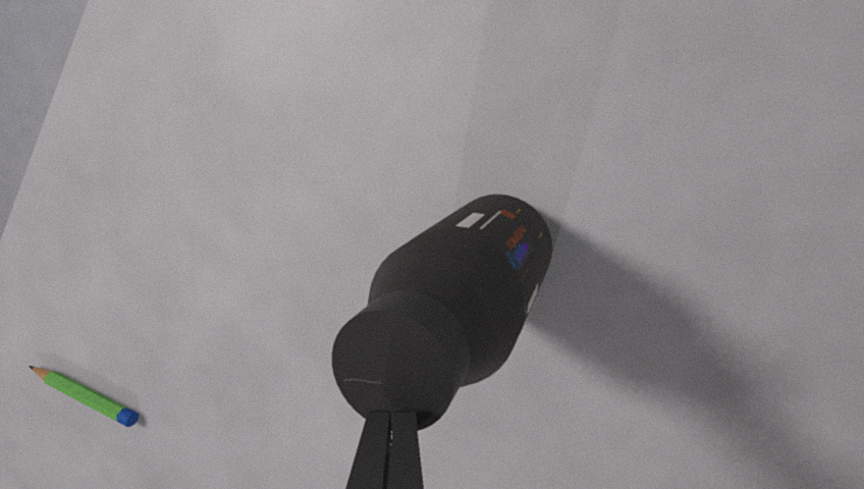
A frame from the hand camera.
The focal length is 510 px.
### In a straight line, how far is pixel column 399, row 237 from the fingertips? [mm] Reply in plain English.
126 mm in a straight line.

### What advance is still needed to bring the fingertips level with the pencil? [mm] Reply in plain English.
The pencil: 113 mm.

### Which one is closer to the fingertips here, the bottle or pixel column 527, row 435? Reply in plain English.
The bottle sits closer.

